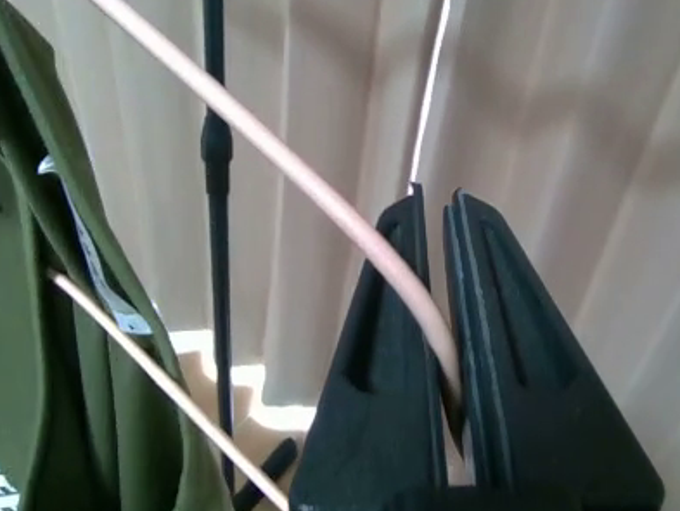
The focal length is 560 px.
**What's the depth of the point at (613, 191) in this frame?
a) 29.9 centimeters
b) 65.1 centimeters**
b) 65.1 centimeters

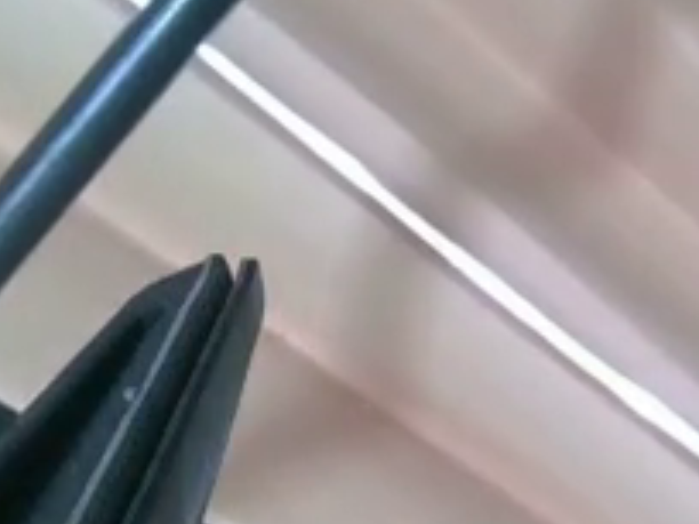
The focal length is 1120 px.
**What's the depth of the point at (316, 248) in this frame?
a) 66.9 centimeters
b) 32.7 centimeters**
a) 66.9 centimeters

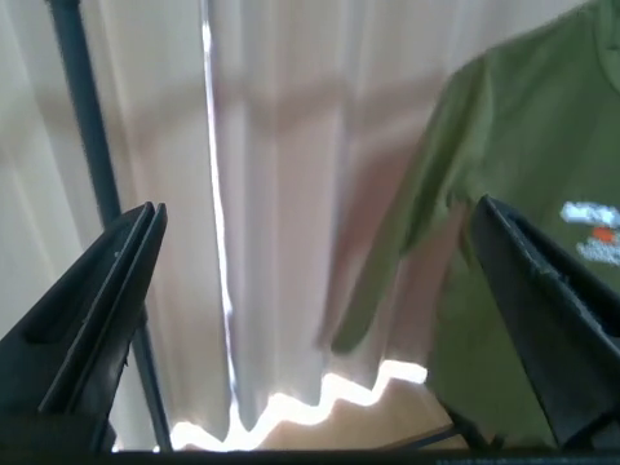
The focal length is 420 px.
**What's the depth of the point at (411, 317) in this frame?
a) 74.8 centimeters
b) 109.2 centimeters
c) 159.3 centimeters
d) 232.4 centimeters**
b) 109.2 centimeters

